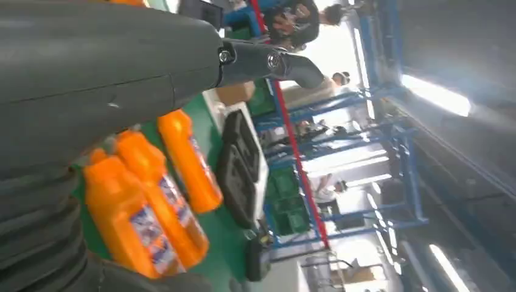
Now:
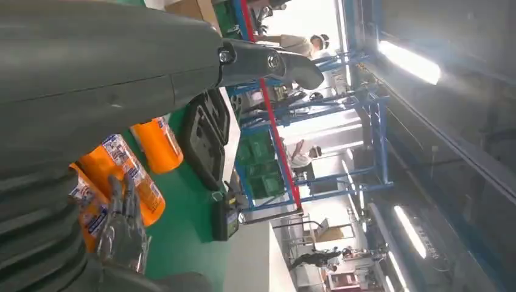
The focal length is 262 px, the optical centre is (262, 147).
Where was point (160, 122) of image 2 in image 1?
[202, 164]
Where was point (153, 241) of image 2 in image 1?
hidden
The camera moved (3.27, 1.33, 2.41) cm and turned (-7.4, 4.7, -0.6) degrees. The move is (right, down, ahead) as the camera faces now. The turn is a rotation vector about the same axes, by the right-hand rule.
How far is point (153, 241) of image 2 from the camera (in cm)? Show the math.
In image 1: hidden, so can't triangulate
Depth by eye ~ 51.7 cm
